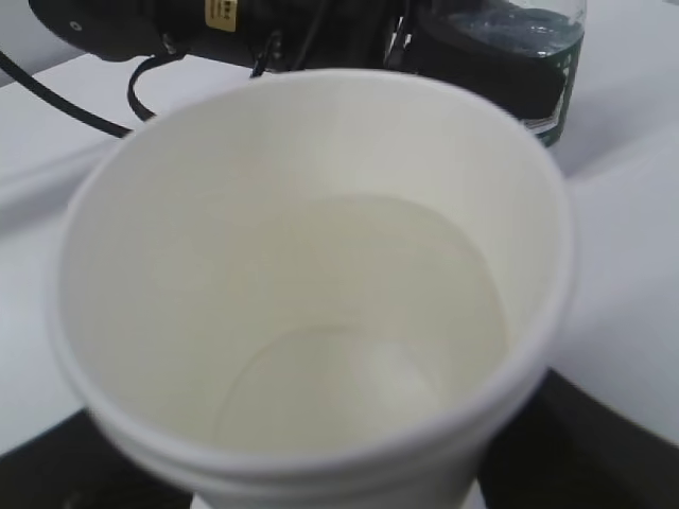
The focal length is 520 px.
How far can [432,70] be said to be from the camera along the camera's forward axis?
23.8cm

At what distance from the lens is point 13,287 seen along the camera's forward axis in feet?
1.11

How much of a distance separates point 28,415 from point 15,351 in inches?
1.93

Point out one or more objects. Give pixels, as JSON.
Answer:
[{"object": "cup", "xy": [319, 306]}]

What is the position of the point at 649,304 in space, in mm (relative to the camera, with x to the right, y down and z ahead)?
(134, 30, 229)

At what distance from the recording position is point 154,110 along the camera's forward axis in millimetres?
466

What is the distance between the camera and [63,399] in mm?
267

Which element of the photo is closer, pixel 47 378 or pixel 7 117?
pixel 47 378

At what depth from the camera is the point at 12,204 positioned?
40.9 centimetres

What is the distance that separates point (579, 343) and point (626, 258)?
54 millimetres

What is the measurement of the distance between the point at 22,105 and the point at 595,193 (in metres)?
0.54

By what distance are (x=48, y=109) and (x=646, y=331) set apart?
0.54m

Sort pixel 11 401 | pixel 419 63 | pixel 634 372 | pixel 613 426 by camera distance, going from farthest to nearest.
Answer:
pixel 11 401
pixel 419 63
pixel 634 372
pixel 613 426

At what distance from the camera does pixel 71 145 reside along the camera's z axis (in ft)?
1.49

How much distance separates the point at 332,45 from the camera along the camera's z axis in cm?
23.4

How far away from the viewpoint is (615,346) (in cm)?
22.0

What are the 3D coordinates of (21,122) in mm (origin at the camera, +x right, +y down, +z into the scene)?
(-310, -110, 509)

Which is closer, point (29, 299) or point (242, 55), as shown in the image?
point (242, 55)
